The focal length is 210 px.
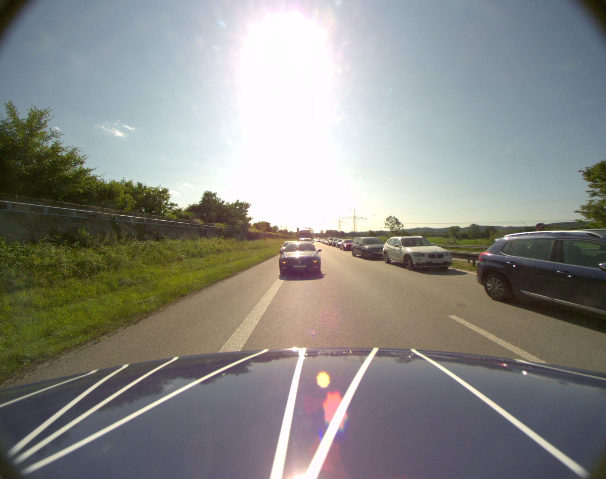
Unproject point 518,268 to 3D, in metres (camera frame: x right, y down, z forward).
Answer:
(4.34, 0.54, 4.31)

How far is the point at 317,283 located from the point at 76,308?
6879 mm

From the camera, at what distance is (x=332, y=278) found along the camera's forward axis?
8.80 meters

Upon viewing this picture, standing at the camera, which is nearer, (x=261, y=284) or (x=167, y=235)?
(x=261, y=284)

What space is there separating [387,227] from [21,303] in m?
69.0

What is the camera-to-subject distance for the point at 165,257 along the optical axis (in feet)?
35.7

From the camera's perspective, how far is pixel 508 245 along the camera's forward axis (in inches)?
186

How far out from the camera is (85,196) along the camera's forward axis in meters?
9.09

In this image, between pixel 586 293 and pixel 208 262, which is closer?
pixel 586 293

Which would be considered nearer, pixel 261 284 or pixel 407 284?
pixel 407 284

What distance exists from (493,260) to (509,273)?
0.51m

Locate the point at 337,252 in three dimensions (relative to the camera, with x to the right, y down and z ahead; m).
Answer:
(3.95, 1.22, 25.27)

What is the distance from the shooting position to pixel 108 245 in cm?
891

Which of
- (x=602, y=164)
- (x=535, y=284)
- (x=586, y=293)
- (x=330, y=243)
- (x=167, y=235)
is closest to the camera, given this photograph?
(x=586, y=293)

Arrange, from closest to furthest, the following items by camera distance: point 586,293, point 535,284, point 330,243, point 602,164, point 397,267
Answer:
point 586,293 < point 535,284 < point 397,267 < point 602,164 < point 330,243

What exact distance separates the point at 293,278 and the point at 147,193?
1146cm

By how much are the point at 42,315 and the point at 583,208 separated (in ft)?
105

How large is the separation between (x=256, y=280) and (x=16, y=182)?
850cm

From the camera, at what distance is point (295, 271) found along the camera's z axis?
8662 millimetres

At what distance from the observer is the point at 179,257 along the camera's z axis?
11753mm

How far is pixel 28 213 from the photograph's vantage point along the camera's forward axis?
666cm

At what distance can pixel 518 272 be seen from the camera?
4.26 metres

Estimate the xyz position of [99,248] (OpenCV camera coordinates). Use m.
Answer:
(-7.96, 0.26, 8.28)
